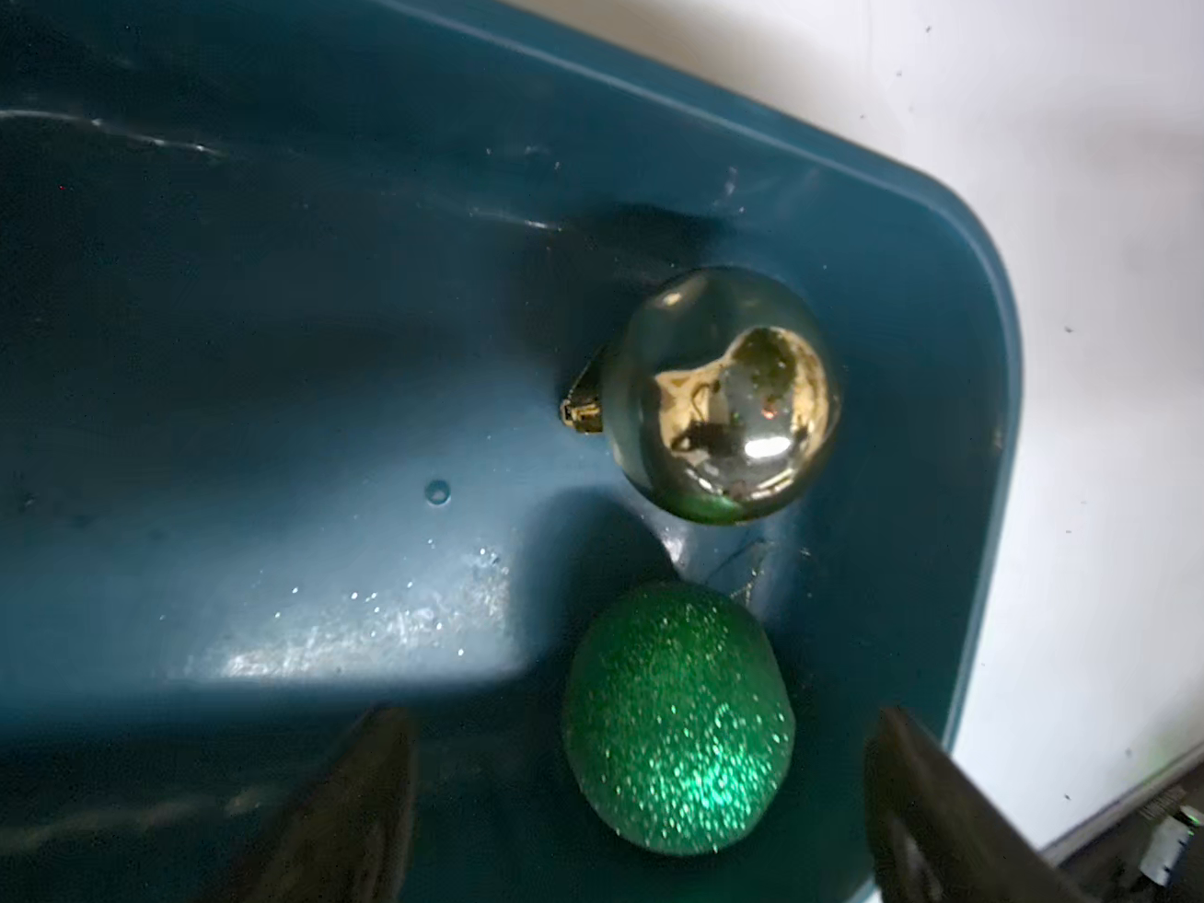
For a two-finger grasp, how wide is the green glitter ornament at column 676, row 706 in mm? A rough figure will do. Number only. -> 56
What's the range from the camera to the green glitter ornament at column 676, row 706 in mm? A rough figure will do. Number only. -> 141
